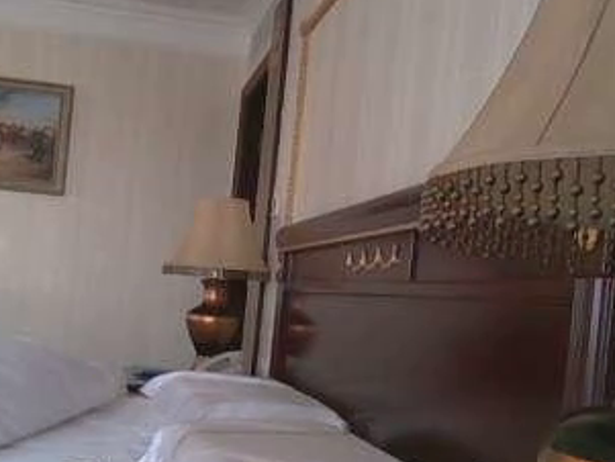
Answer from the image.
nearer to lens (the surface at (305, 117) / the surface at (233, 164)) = The surface at (305, 117)
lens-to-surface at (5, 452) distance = 1.56 meters
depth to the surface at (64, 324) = 4.34 meters
